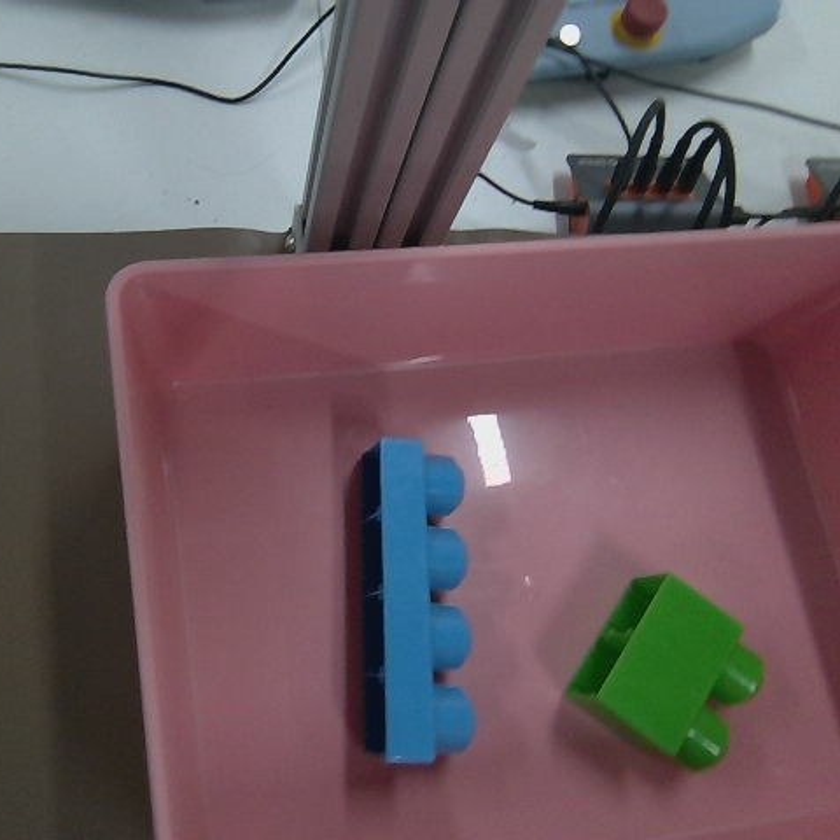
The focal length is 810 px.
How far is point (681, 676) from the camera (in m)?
0.34
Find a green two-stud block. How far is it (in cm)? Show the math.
Position in the image: (665, 657)
Endpoints: (636, 737), (714, 606)
Size in the image = √((714 − 636)² + (737 − 606)²) = 152 px
Real size ≈ 6.4 cm
Distance from the camera = focal length × real size / size in the image = 810 × 6.4 / 152 = 34.1 cm
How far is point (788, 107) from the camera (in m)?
0.53
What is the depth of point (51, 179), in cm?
51.0
